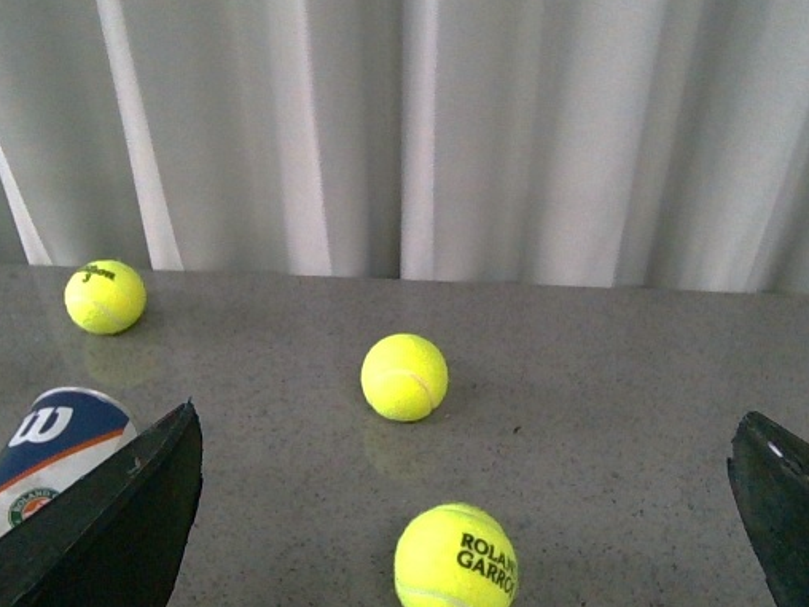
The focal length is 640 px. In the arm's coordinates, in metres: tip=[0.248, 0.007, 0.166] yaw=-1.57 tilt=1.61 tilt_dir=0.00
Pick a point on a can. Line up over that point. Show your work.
Can: at (27, 475)
Where the gripper would land: below the image
Error right in the image: about -0.228 m
Error up in the image: about 0.187 m
Image right, in the arm's axes = (cos(yaw), sin(yaw)) = (cos(-1.57), sin(-1.57)) = (0.001, -1.000)
Image up, in the arm's axes = (-sin(yaw), cos(yaw)) = (1.000, 0.001)
Move = error right * image right + error up * image up = -0.228 * (0.001, -1.000) + 0.187 * (1.000, 0.001) = (0.187, 0.228) m
Goal = tip + move = (0.248, 0.007) + (0.187, 0.228) = (0.435, 0.235) m
Length of the move = sqrt(0.187^2 + 0.228^2) = 0.295 m
Lined up before moving (within 0.02 m)? 0.295 >= 0.02, so no
